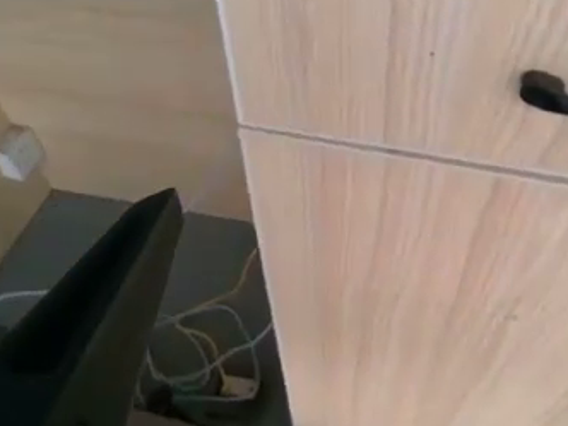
Depth-wise, the spot at pixel (134, 134) or the spot at pixel (288, 136): which comes first?
the spot at pixel (288, 136)
Depth-wise, the spot at pixel (233, 199) or the spot at pixel (370, 327): which comes first?
the spot at pixel (370, 327)
Depth-wise, the spot at pixel (243, 344) or the spot at pixel (156, 238): which comes first?
the spot at pixel (156, 238)
